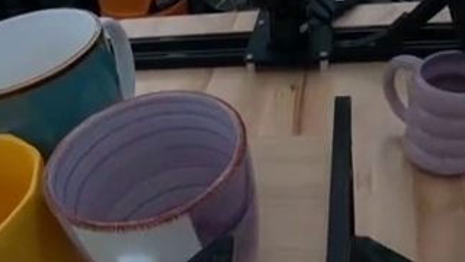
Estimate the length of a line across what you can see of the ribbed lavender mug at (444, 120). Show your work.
Physical size ≈ 13.0 cm
Endpoints: (444, 51), (444, 175)
Apparent size = 175 - 51 = 124 px
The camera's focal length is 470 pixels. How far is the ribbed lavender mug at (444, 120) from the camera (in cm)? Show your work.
Depth = focal length * physical size / apparent size = 470 * 13.0 / 124 = 49.3 cm
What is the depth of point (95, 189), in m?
0.22
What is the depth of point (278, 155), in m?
0.34
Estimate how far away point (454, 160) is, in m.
0.50
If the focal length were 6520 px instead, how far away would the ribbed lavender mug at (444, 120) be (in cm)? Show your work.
Depth = focal length * physical size / apparent size = 6520 * 13.0 / 124 = 683.5 cm
